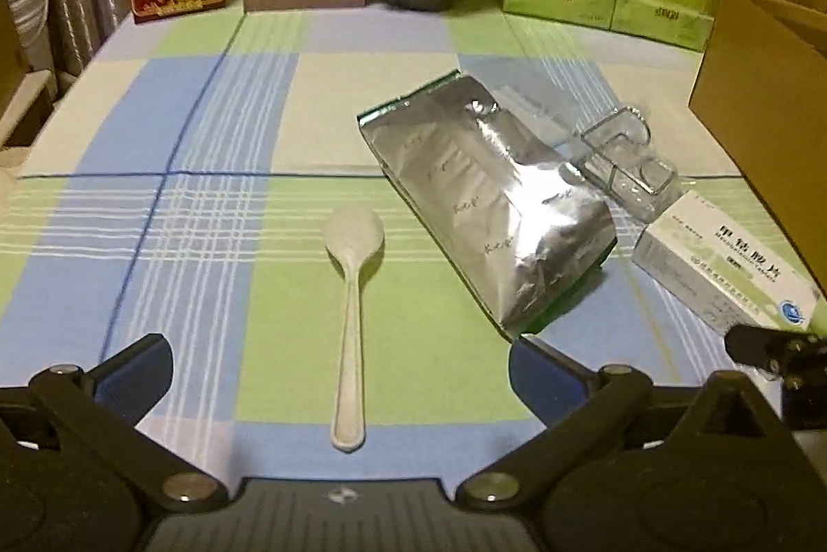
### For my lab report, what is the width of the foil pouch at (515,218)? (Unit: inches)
~3 inches

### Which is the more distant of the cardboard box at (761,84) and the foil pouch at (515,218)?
The cardboard box

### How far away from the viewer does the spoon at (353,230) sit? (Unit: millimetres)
~294 millimetres

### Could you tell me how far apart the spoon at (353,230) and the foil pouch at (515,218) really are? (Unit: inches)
~4 inches

